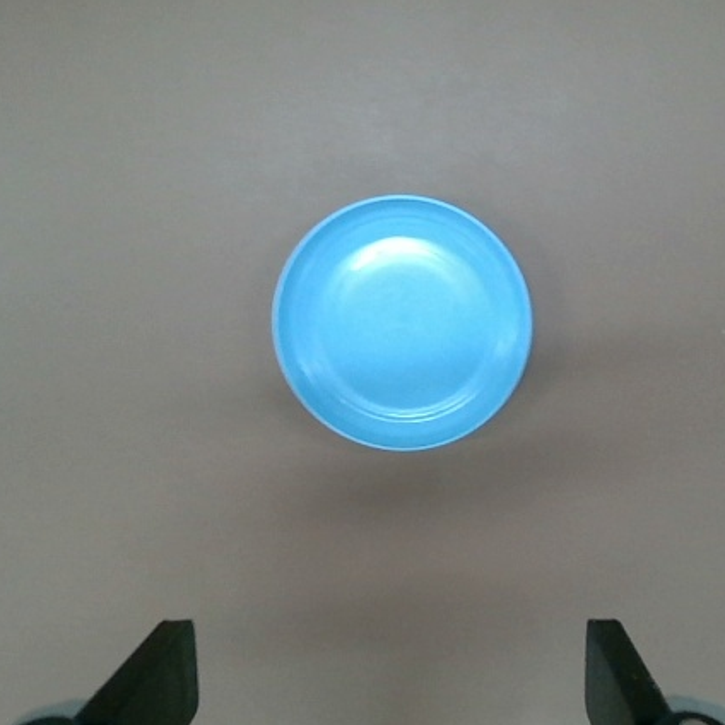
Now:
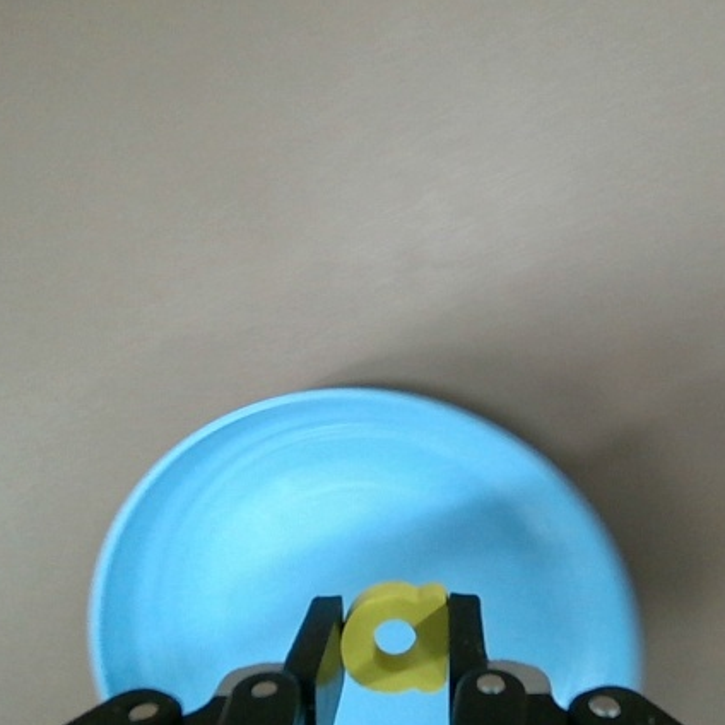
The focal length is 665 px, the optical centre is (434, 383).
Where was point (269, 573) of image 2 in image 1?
[365, 281]
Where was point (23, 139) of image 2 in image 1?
[321, 31]
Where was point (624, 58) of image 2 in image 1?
[604, 106]
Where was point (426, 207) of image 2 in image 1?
[498, 138]
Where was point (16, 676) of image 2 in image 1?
[212, 295]
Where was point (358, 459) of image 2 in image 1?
[428, 240]
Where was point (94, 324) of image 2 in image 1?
[323, 133]
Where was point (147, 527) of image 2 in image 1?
[321, 237]
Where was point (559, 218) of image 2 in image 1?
[553, 165]
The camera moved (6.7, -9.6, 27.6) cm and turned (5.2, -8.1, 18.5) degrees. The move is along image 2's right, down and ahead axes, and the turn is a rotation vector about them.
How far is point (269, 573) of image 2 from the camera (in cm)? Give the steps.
Same point in image 1: (365, 281)
Lens distortion: small
Corrected for the turn = (365, 281) rotated by (-5.2, 8.1, -18.5) degrees = (439, 353)
Parallax in y = 353 − 573 = -220 px
Pixels from centre = 353 − 383 = -30 px
Depth = (focal length × move down − pixels from centre × move ahead) ÷ parallax = (665 × (-9.6) − (-30) × 27.6) ÷ (-220) = (-6384 − (-828)) ÷ (-220) = -5556 ÷ (-220) = 25.3 cm
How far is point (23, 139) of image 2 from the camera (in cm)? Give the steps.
Same point in image 1: (321, 31)
Lens distortion: small
Corrected for the turn = (321, 31) rotated by (-5.2, 8.1, -18.5) degrees = (328, 147)
Parallax in x = 328 − 23 = 305 px
Pixels from centre = 328 − 434 = -106 px
Depth = (focal length × move right − pixels from centre × move ahead) ÷ parallax = (665 × 6.7 − (-106) × 27.6) ÷ 305 = (4455.5 − (-2925.6)) ÷ 305 = 7381.1 ÷ 305 = 24.2 cm
